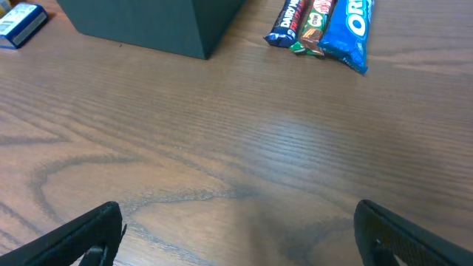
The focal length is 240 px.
To steer the gripper toward the small blue box seen at (22, 22), which vertical direction in the image is correct?
Up
Need to move the gripper away from the small blue box seen at (22, 22) — which way sideways should it go?
Right
Should the gripper move down or up in the image to line up with the dark blue packet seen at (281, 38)?
Up
